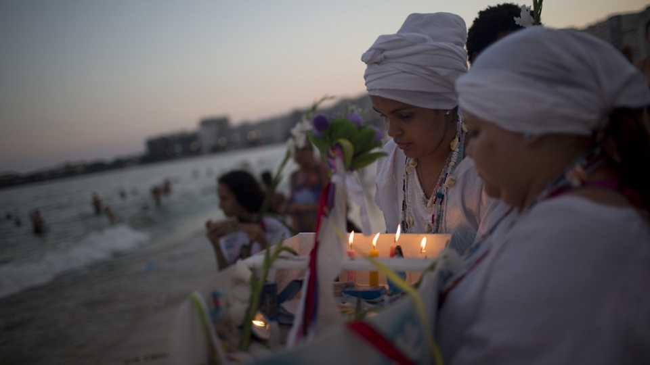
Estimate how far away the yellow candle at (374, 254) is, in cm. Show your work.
Opposite edges: (375, 234), (373, 287)
Real span ≈ 23.0 cm
Apparent span = √((375 - 373)² + (287 - 234)²) = 53 px
Focal length ≈ 470 px
Depth = focal length · real span / apparent span = 470 · 23.0 / 53 = 204.0 cm
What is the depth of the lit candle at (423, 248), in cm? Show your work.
Opposite edges: (424, 236), (422, 257)
Real span ≈ 9.3 cm
Apparent span = √((424 - 422)² + (257 - 236)²) = 21 px
Depth = focal length · real span / apparent span = 470 · 9.3 / 21 = 208.1 cm
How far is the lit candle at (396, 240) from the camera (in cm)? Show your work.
Opposite edges: (399, 223), (391, 257)
Real span ≈ 15.2 cm
Apparent span = √((399 - 391)² + (257 - 223)²) = 35 px
Depth = focal length · real span / apparent span = 470 · 15.2 / 35 = 204.1 cm
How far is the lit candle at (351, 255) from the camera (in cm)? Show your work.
Opposite edges: (351, 231), (350, 282)
Real span ≈ 23.0 cm
Apparent span = √((351 - 350)² + (282 - 231)²) = 51 px
Depth = focal length · real span / apparent span = 470 · 23.0 / 51 = 212.0 cm
